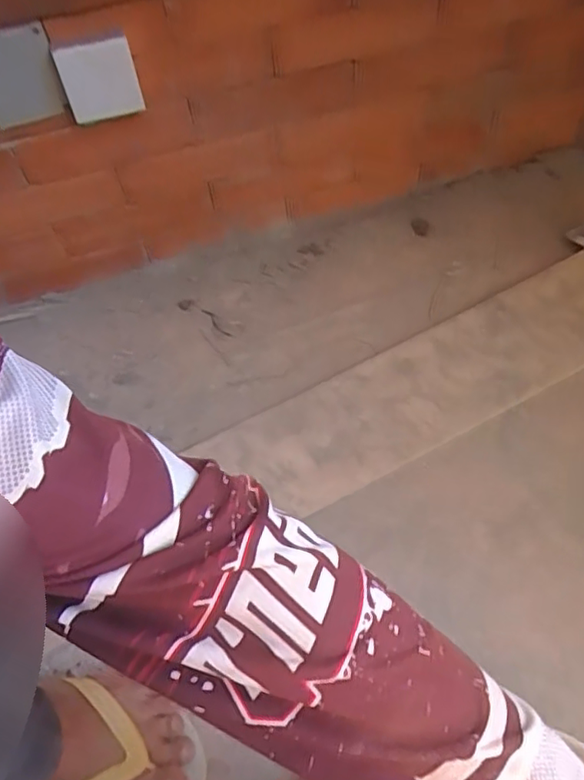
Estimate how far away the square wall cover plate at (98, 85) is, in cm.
68.9
